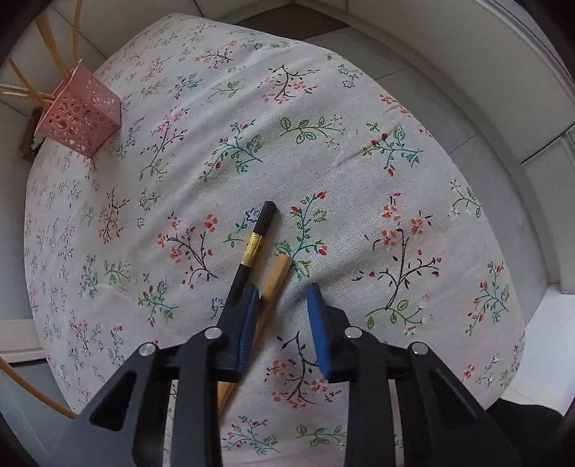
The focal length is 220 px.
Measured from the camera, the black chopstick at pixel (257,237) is 13.0 centimeters away.
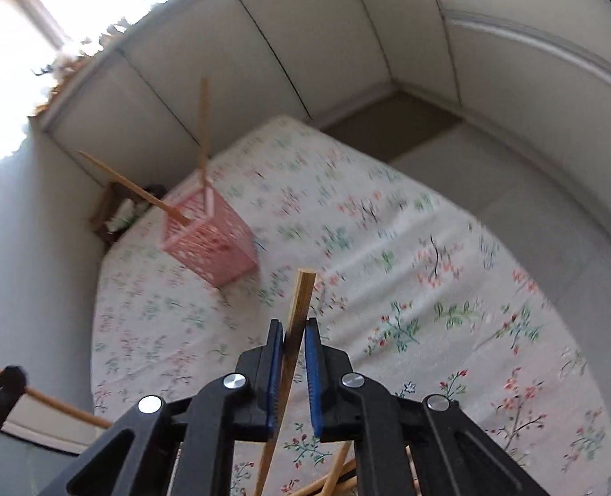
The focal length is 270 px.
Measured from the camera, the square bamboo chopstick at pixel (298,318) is 11.8 centimeters away.
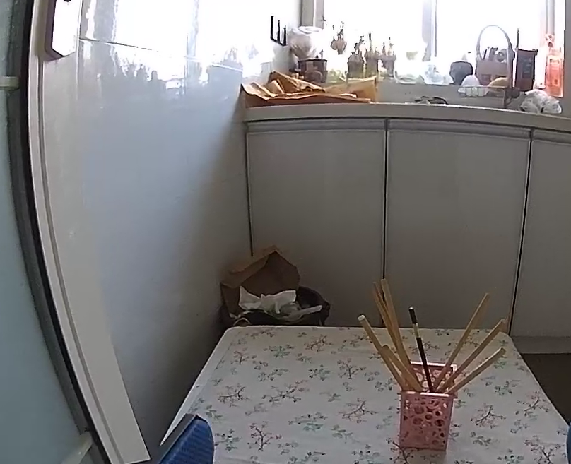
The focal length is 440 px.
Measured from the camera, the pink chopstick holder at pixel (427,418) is 50.4 centimeters away.
